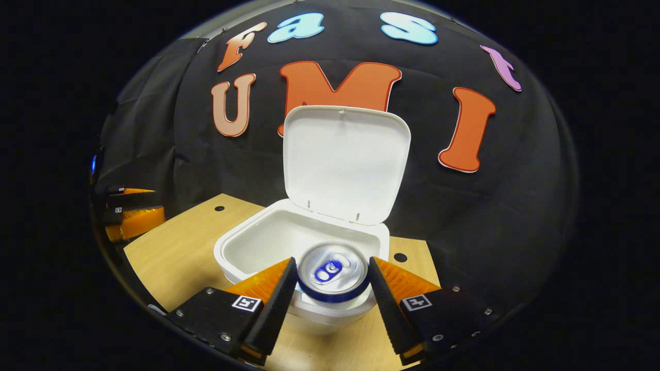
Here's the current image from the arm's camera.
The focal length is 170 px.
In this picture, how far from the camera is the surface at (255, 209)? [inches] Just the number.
27.8
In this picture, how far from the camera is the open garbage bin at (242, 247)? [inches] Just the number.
8.2
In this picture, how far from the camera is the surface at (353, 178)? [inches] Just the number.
9.5
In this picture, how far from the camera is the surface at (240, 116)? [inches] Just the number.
19.5
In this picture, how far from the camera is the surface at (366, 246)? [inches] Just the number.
10.1
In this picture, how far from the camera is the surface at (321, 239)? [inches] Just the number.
11.8
